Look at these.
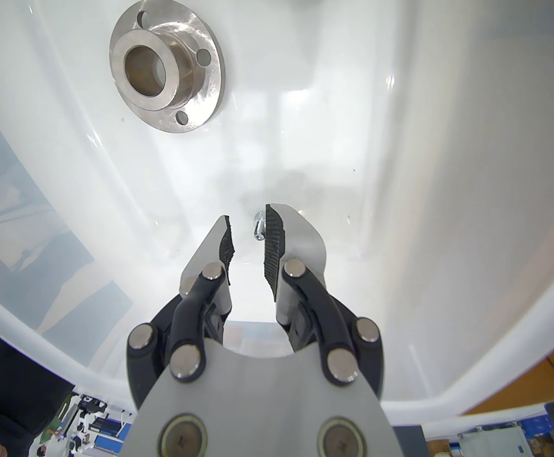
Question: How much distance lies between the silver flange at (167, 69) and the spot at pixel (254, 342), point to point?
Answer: 5.8 inches

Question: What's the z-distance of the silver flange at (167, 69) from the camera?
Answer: 3.2 inches

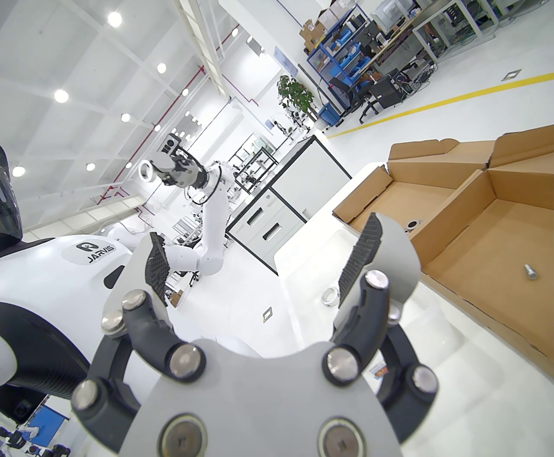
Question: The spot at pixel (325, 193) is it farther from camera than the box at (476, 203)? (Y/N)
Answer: Y

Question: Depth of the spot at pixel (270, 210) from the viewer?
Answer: 45.4 inches

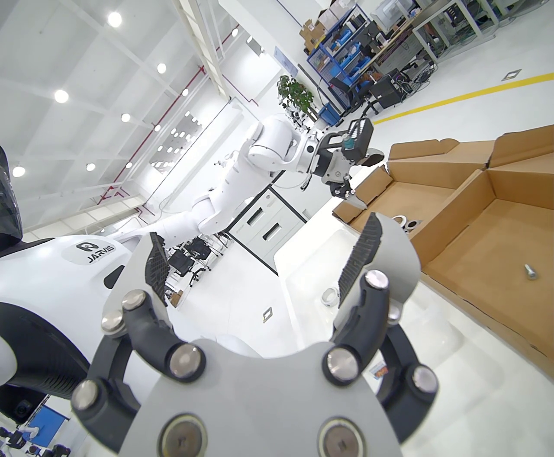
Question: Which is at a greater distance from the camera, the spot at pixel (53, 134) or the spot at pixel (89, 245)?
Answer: The spot at pixel (53, 134)

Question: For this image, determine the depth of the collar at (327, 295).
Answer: 20.2 inches

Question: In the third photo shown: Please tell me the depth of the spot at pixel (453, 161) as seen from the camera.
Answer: 16.1 inches

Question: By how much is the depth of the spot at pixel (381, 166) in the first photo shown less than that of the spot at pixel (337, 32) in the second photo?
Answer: 126.4 inches

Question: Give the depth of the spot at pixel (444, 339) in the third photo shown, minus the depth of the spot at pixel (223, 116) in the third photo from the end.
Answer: 6.5 inches

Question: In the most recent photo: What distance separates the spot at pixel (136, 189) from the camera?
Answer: 234.3 inches

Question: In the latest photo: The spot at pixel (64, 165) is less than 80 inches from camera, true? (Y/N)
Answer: N

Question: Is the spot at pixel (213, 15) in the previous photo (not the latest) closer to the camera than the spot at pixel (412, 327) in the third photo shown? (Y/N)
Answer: N

